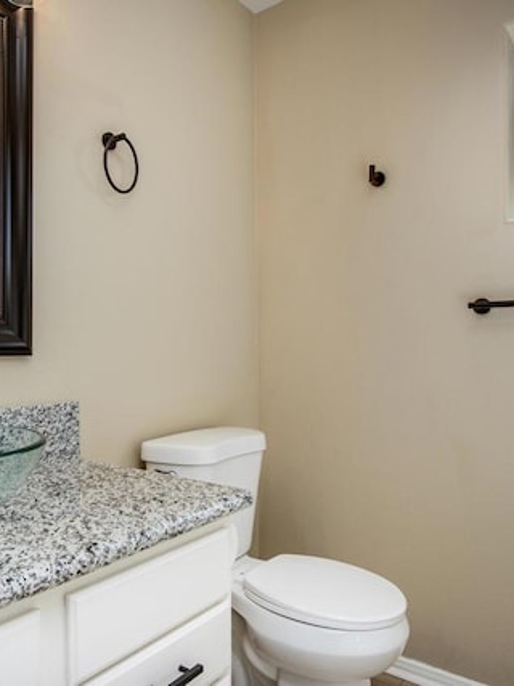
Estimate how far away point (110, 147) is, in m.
1.625
